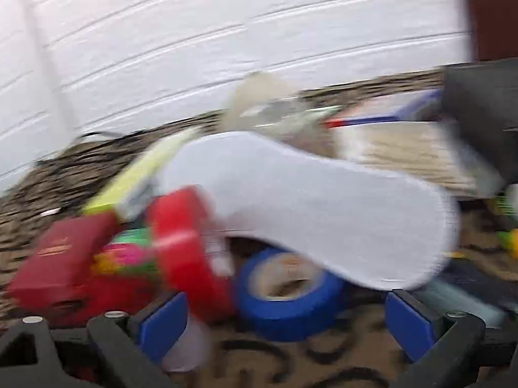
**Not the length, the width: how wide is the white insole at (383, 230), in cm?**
Approximately 5.3 cm.

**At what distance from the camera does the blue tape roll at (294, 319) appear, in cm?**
Approximately 16.3 cm.

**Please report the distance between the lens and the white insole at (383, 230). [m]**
It's roughly 0.174 m from the lens.

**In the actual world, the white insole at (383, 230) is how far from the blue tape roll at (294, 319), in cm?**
Around 5.8 cm, point to point.

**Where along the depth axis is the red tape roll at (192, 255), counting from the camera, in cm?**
15.9 cm.

